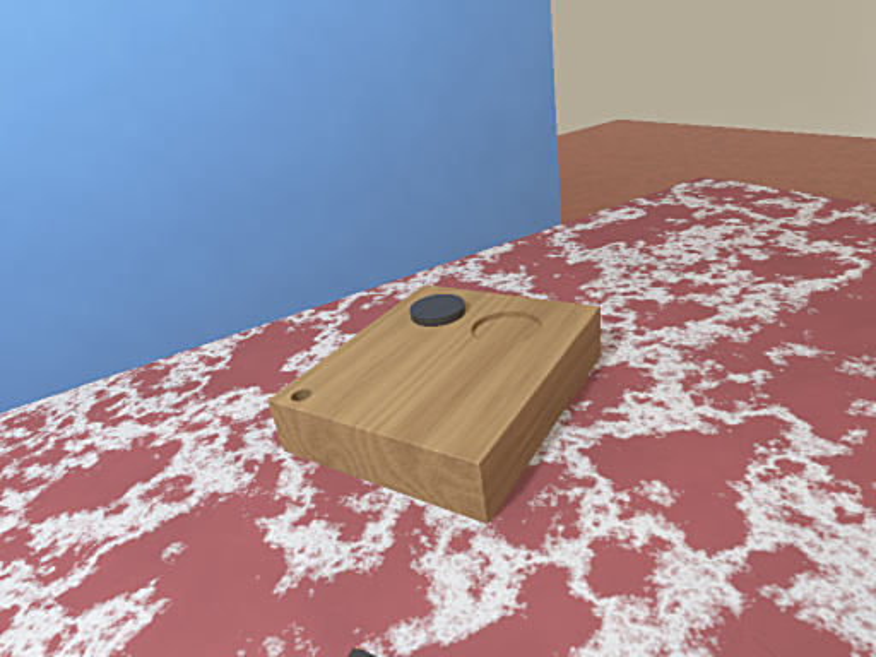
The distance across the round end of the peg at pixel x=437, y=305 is 38 mm.
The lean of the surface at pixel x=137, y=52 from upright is 0°.
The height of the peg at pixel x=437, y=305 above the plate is 6 mm.
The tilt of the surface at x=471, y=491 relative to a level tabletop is 90°.
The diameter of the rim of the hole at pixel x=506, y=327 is 45 mm.
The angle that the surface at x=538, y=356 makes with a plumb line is 90°.
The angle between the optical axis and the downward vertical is 63°.
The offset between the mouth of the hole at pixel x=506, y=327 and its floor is 4 mm.
